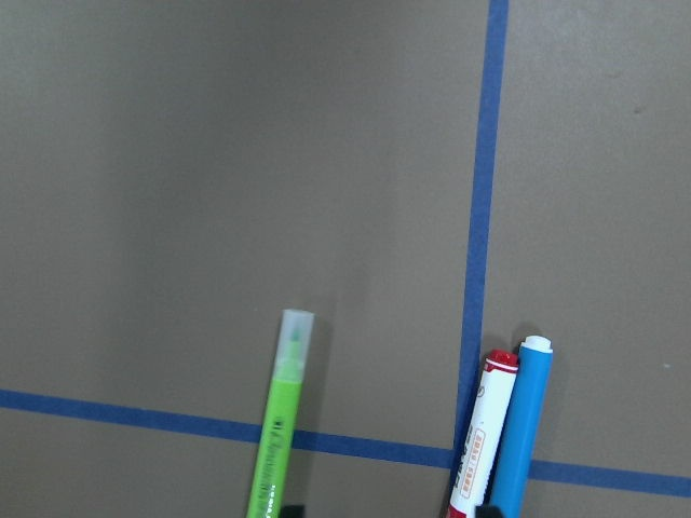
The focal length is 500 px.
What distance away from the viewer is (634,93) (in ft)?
0.836

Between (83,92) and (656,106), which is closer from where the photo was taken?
(656,106)

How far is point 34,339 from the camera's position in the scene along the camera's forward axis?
278 millimetres

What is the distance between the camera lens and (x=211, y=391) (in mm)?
269

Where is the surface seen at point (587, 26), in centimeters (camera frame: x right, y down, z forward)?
(12.5, -12.0, 25.7)

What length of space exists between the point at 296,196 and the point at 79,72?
143 millimetres

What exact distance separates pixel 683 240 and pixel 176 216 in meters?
0.265

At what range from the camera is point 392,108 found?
0.264 meters

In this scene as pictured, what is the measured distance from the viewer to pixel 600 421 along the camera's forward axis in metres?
0.253

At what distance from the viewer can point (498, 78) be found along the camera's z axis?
260mm

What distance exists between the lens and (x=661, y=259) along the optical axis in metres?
0.252

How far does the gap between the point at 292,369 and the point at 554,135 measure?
0.183 metres

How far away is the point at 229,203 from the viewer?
0.888 feet

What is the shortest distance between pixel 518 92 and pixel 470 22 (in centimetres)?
4.5

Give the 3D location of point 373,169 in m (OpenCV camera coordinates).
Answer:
(0.015, -0.046, 0.265)

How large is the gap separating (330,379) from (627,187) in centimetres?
18.3

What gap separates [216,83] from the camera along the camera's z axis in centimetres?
27.3

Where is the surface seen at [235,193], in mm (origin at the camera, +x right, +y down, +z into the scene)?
(-60, -34, 270)

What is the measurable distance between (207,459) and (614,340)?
0.222 metres

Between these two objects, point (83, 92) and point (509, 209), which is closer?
point (509, 209)
